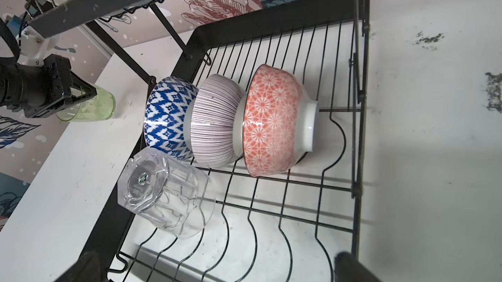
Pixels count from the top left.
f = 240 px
**In order to align with the blue-and-white bowl @ column 174, row 93, should the arm translate left or right?**
left

**Quick one: depth of the blue-and-white bowl @ column 174, row 93? (in cm) Number only.**
29.7

**How far is the purple-striped ceramic bowl @ column 221, row 93 from where the picture was taken? (in cm) Number only.**
26.1

**which direction should the robot hand go, and how much, to face the purple-striped ceramic bowl @ column 221, row 93 straight on
(in cm)**
right by 0.8, then up by 0.2

